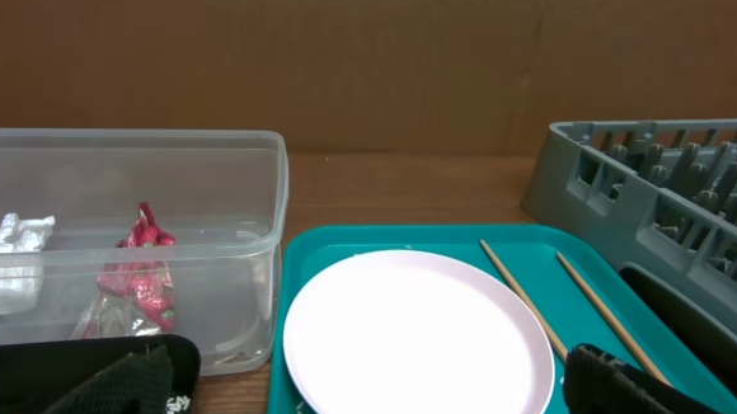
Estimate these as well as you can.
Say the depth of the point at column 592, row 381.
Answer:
About 8.3 cm from the camera.
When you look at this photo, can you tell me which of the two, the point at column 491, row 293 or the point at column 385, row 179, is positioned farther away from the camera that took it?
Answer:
Looks like the point at column 385, row 179.
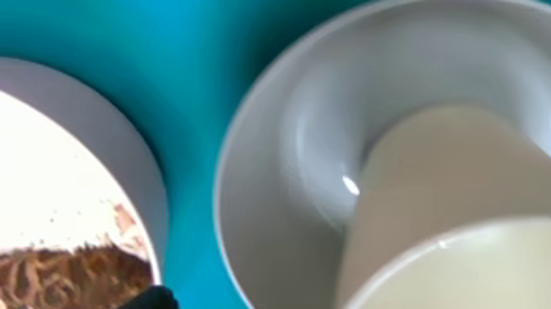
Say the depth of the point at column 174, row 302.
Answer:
About 9.9 cm from the camera.
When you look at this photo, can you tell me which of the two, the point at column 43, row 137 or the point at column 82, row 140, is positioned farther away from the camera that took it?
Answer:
Looks like the point at column 43, row 137.
